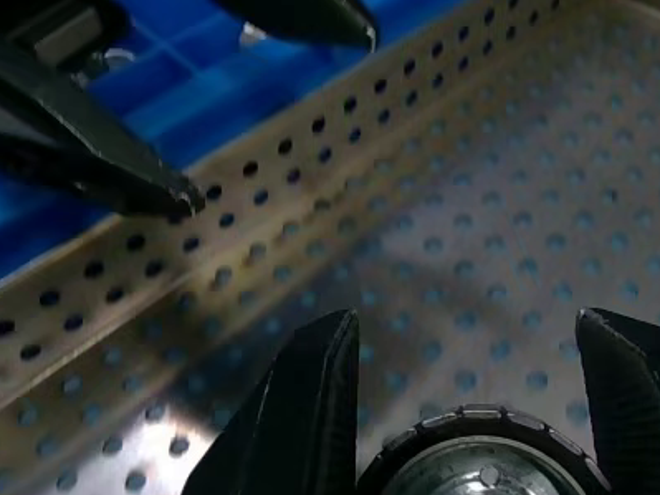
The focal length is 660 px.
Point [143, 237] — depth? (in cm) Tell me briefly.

Around 22.7 cm.

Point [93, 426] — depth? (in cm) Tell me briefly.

Looks like 20.7 cm.

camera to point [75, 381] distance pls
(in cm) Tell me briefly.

I'd estimate 21.8 cm.

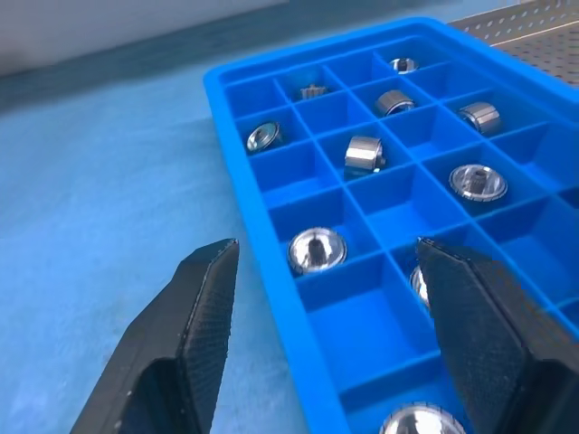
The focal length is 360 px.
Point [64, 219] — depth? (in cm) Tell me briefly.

Around 29.7 cm.

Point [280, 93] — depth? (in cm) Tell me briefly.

Looks like 32.7 cm.

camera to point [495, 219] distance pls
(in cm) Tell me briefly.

I'd estimate 20.2 cm.

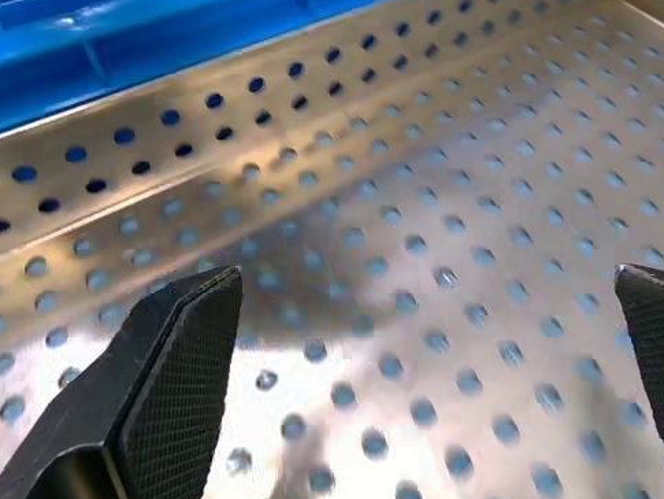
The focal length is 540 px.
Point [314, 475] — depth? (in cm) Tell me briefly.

Around 13.3 cm.

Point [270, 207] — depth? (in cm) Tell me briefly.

Looks like 18.6 cm.

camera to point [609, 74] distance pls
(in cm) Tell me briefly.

I'd estimate 21.9 cm.

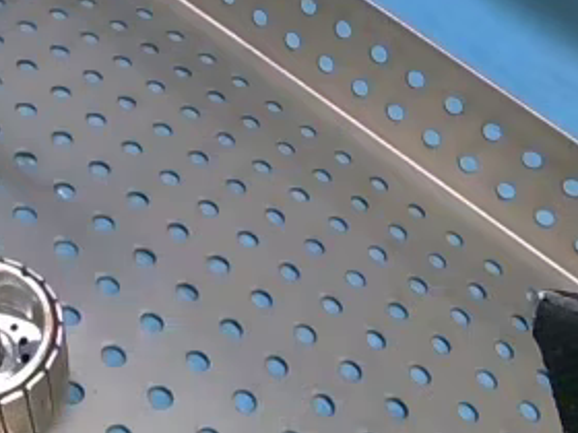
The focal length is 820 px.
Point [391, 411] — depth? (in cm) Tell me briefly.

Around 21.4 cm.

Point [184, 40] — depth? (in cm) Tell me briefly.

Looks like 28.2 cm.

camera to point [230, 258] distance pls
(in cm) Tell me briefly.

I'd estimate 22.6 cm.

